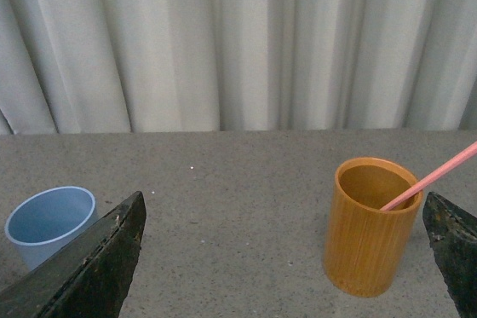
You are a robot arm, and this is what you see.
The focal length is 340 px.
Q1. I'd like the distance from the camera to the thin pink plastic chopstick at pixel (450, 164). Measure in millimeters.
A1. approximately 300 mm

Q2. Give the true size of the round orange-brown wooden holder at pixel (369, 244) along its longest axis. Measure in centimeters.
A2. approximately 14.9 cm

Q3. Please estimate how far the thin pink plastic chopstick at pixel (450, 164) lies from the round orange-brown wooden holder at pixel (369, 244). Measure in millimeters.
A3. approximately 105 mm

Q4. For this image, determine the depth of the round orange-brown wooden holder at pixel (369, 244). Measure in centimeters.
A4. approximately 32.5 cm

